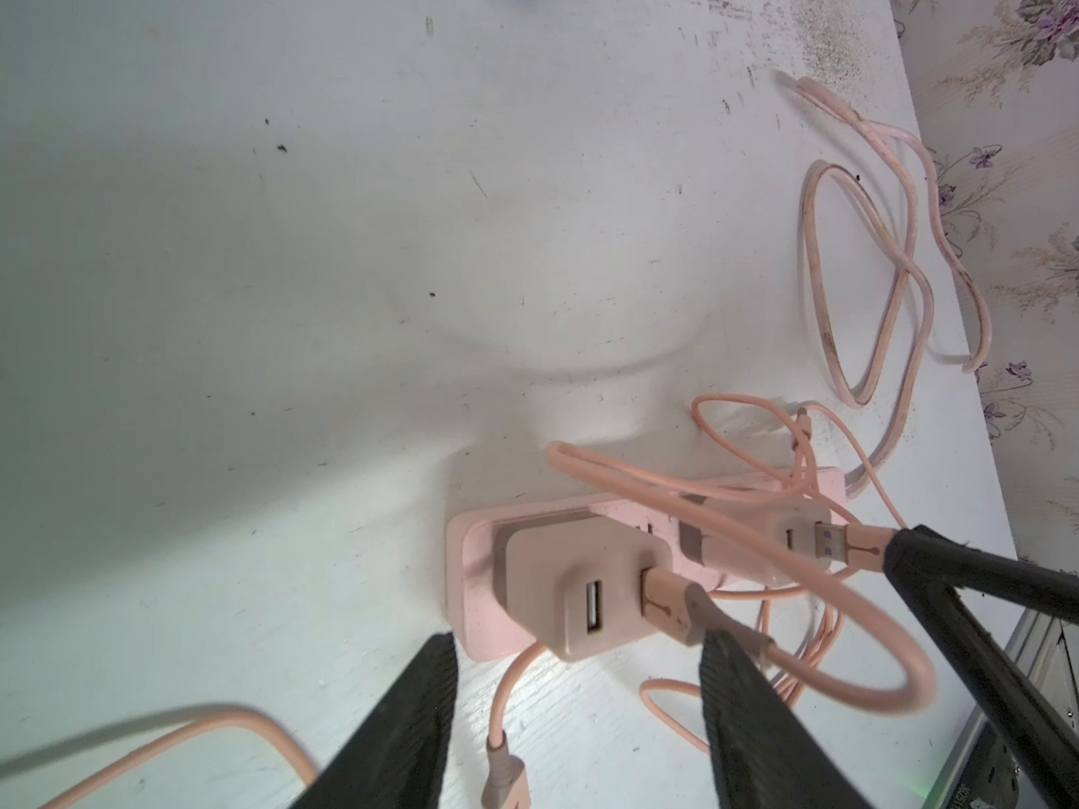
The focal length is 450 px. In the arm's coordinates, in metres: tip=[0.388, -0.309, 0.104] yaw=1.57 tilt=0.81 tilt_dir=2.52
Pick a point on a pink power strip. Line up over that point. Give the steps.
Pink power strip: at (485, 627)
Going straight down, the gripper lands at: (528, 620)
Offset right in the picture: about 0.001 m
Offset up in the picture: about -0.011 m
Picture right, in the arm's axes = (cos(yaw), sin(yaw)) = (cos(1.57), sin(1.57)) = (0.001, 1.000)
Picture up, in the arm's axes = (-sin(yaw), cos(yaw)) = (-1.000, 0.001)
Move = offset right * picture right + offset up * picture up = 0.001 * (0.001, 1.000) + (-0.011) * (-1.000, 0.001) = (0.011, 0.001) m
Goal = tip + move = (0.388, -0.309) + (0.011, 0.001) = (0.399, -0.308) m
Length of the move = sqrt(0.011^2 + 0.001^2) = 0.011 m
Lined up before moving (within 0.02 m)? 0.011 < 0.02, so yes
